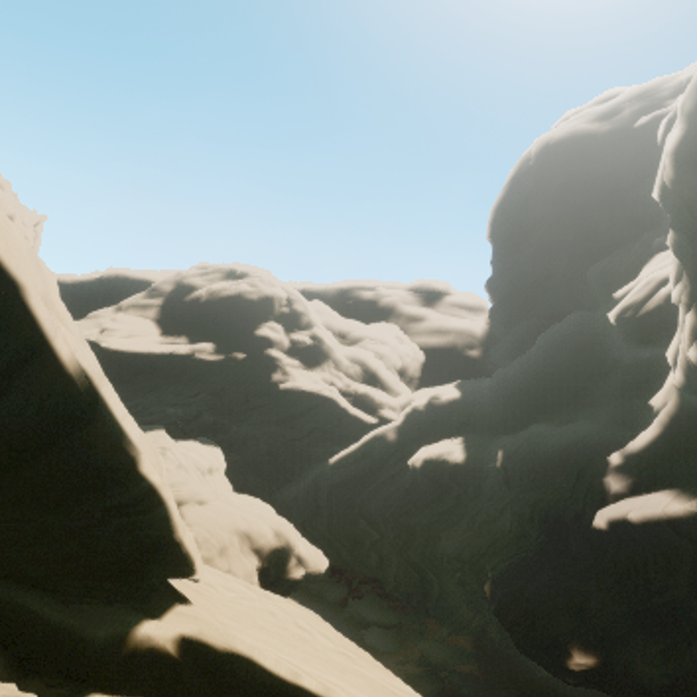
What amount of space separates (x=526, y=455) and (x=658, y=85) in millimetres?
53647

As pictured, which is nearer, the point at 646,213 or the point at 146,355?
the point at 146,355

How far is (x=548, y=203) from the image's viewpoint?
7892cm

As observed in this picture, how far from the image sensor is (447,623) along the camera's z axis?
148ft

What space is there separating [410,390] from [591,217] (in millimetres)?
27394

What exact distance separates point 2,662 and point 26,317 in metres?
5.04

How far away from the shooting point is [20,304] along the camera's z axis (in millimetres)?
7161

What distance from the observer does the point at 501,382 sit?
54.7m

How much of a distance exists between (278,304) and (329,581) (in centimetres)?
2570

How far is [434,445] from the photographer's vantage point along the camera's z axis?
51.6 m

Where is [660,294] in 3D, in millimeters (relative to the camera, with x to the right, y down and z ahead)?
(17630, -3445, 38445)

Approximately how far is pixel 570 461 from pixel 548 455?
1586mm

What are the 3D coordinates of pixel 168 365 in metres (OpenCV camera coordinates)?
(-15.43, 1.18, 52.23)

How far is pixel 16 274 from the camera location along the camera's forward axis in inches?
275

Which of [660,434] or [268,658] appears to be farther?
[660,434]

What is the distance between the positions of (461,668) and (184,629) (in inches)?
1319

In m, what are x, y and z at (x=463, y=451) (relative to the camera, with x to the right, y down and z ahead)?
(8.11, 7.23, 49.04)

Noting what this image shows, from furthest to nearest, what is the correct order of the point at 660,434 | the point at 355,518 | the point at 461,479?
1. the point at 355,518
2. the point at 461,479
3. the point at 660,434

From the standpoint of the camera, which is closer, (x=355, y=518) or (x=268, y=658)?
(x=268, y=658)

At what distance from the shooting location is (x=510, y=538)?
131 feet

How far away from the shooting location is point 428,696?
37.1 meters

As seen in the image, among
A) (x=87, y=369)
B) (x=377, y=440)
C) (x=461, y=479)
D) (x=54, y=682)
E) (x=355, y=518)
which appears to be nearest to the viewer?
(x=87, y=369)

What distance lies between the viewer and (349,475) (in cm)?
5673
